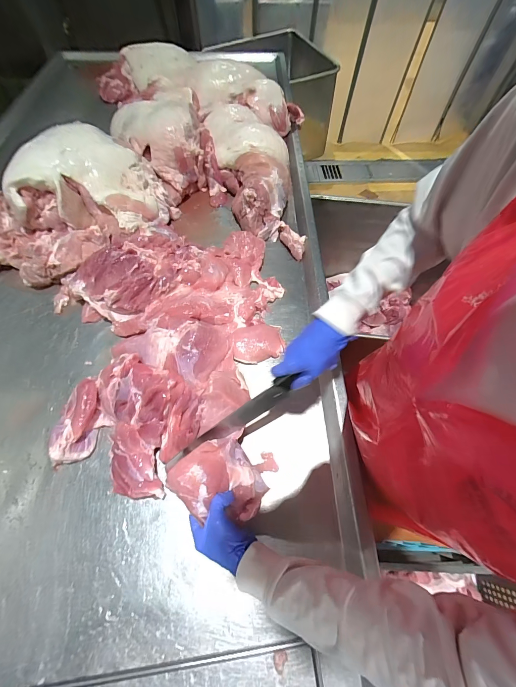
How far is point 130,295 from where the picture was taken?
0.654 metres

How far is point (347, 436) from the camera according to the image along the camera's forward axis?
56.4 cm

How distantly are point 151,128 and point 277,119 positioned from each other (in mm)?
449

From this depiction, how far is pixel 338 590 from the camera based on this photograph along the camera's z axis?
0.337 metres

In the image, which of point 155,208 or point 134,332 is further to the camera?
point 155,208

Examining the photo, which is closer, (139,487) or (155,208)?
(139,487)

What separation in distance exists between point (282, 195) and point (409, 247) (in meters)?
0.549

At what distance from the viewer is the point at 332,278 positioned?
1.524 metres

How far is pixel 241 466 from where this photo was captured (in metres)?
0.471

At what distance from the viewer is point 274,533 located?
19.91 inches

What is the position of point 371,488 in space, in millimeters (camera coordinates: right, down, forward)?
(209, 267, 533)

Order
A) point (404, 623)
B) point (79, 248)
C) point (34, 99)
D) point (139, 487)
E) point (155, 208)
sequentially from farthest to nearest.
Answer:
point (34, 99) → point (155, 208) → point (79, 248) → point (139, 487) → point (404, 623)

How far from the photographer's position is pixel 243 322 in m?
0.690

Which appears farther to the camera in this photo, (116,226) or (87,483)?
(116,226)

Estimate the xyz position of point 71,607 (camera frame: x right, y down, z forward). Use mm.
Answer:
(-289, 411, 448)

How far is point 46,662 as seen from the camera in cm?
41.7

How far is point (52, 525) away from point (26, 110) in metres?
1.585

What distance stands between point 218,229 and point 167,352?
49.0 centimetres

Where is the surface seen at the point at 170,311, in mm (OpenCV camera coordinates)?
(-195, -72, 647)

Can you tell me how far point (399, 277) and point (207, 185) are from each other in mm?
782

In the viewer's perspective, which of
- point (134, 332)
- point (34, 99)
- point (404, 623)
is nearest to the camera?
point (404, 623)

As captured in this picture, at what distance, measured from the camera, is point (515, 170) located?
210 mm

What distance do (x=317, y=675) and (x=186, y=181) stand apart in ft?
3.826
